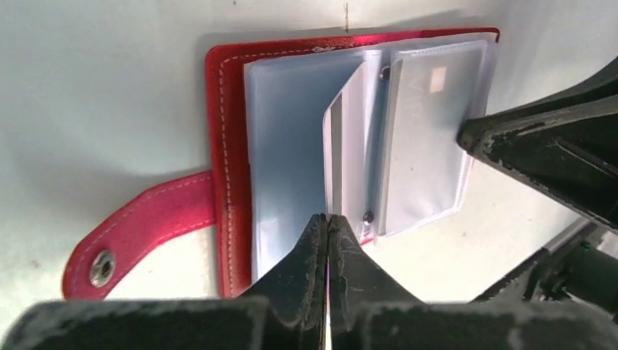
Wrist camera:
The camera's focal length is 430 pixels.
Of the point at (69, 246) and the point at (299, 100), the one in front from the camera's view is the point at (69, 246).
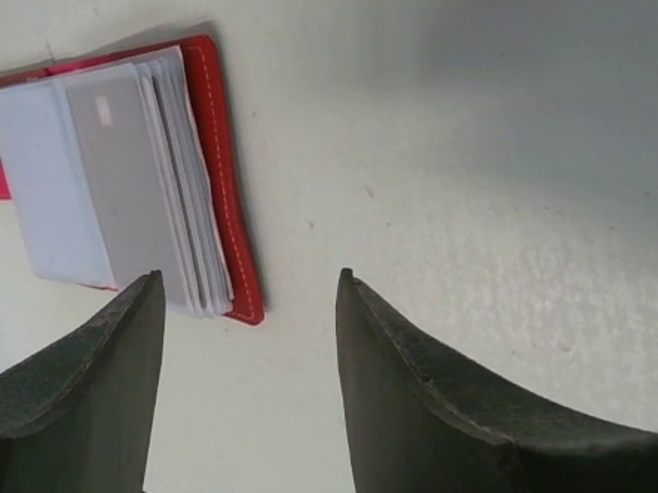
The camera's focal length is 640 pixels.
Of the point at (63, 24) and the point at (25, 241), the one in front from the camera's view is the point at (63, 24).
